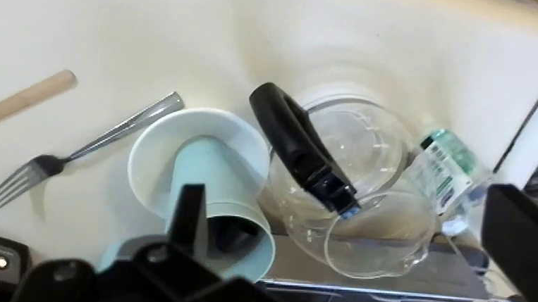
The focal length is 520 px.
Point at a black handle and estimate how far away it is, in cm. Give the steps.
Pixel: (283, 121)
Endpoints: (261, 85), (343, 216)
Span in the image = sqrt((343 - 261)**2 + (216 - 85)**2) = 155 px
Real span ~ 12.8 cm
Depth = focal length * real span / span in the image = 520 * 12.8 / 155 = 42.9 cm
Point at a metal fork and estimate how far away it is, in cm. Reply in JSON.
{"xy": [45, 167], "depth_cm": 50.3}
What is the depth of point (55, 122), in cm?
48.4
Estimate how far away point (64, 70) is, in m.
0.46
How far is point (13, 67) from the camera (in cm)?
45.0
